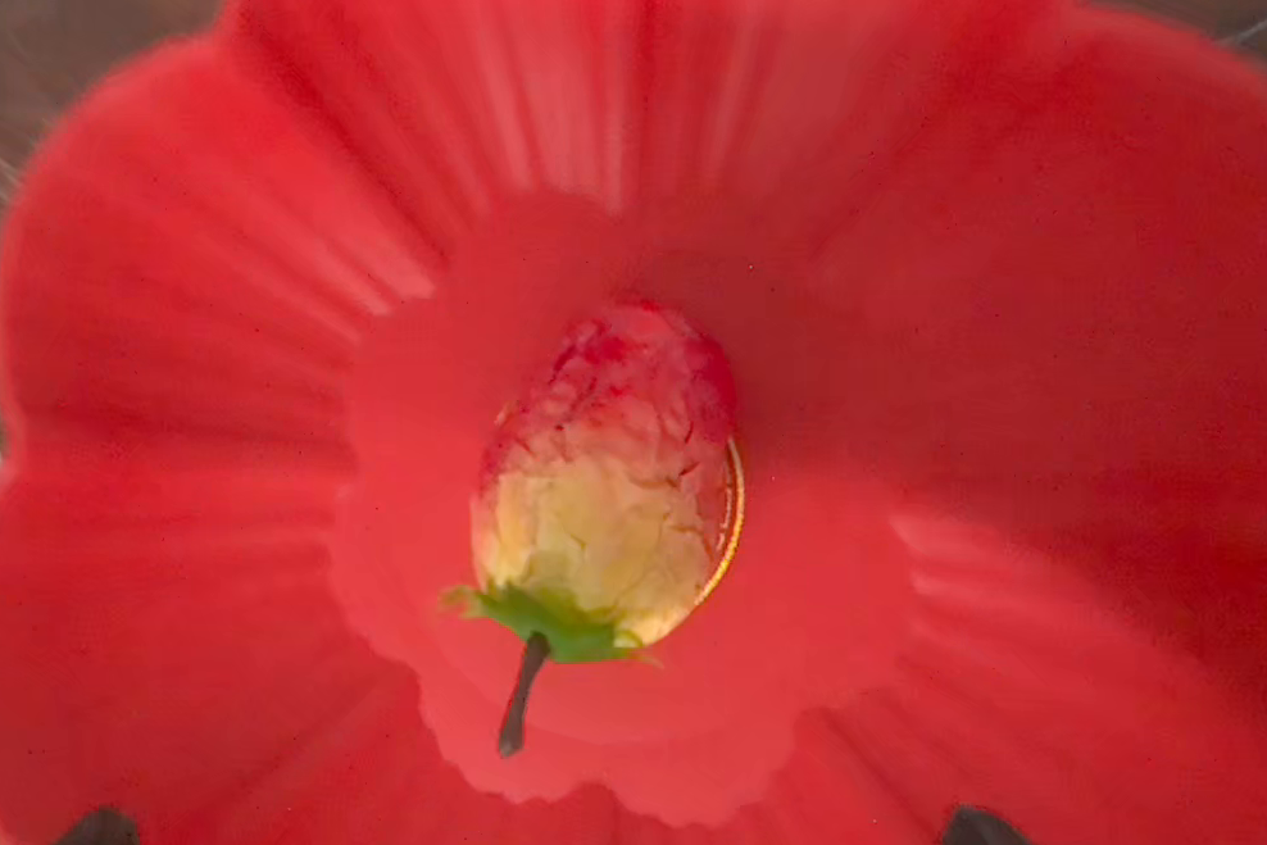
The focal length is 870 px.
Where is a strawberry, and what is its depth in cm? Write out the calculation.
Pixel: (607, 490)
Edges: (487, 449), (690, 614)
Apparent size = √((690 − 487)² + (614 − 449)²) = 262 px
True size ≈ 4.6 cm
Distance = focal length × true size ÷ apparent size = 870 × 4.6 ÷ 262 = 15.3 cm
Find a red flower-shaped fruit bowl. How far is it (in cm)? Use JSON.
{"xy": [727, 68], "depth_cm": 18.8}
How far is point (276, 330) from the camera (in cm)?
20.4
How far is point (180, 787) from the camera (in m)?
0.173
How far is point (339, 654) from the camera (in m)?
0.199
